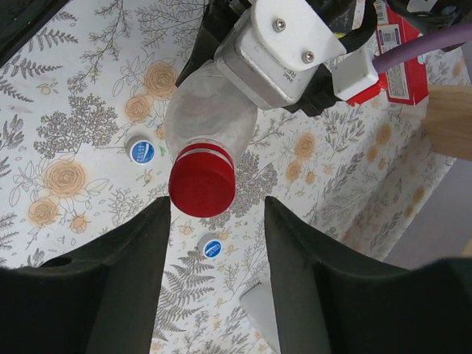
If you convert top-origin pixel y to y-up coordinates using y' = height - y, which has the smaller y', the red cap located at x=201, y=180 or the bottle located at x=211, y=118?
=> The red cap.
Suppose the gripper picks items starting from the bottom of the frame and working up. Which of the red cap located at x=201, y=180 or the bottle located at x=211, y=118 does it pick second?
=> The bottle.
